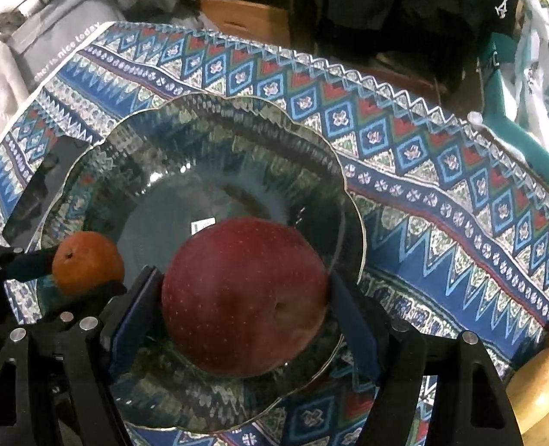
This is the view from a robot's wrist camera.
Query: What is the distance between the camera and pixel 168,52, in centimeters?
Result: around 25.7 centimeters
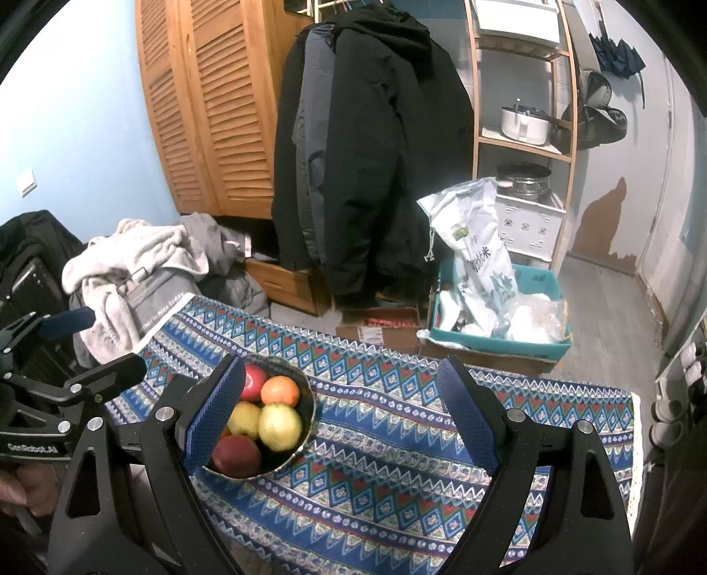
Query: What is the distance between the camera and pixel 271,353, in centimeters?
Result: around 53.5 centimeters
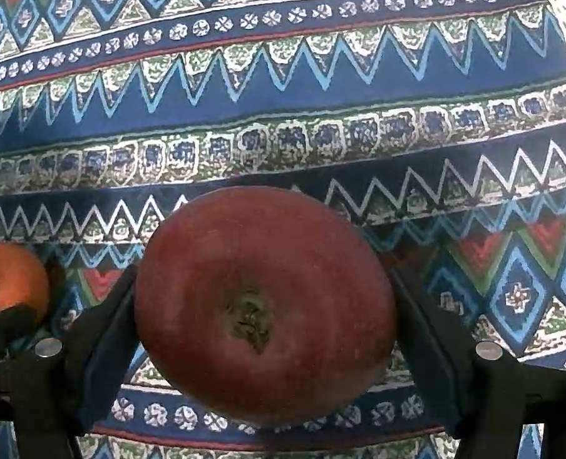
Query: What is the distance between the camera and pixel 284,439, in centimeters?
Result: around 15.0 centimeters
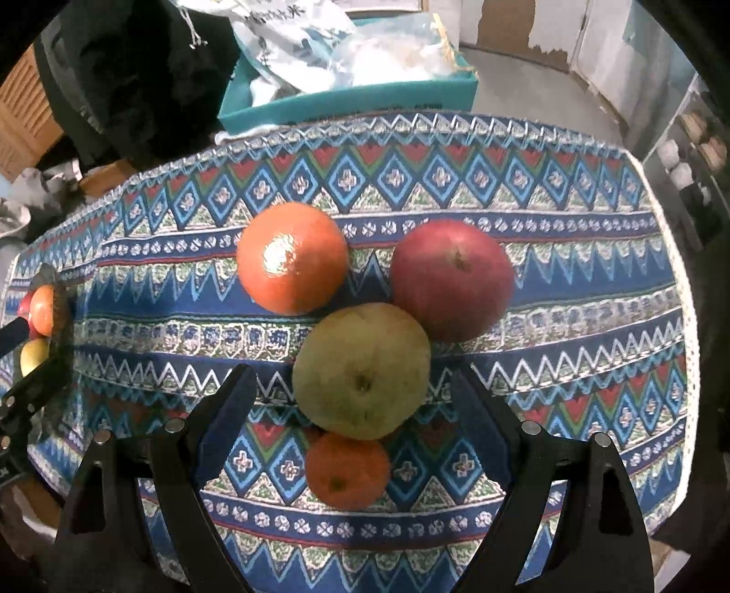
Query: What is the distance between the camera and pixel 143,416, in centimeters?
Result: around 15.7 centimeters
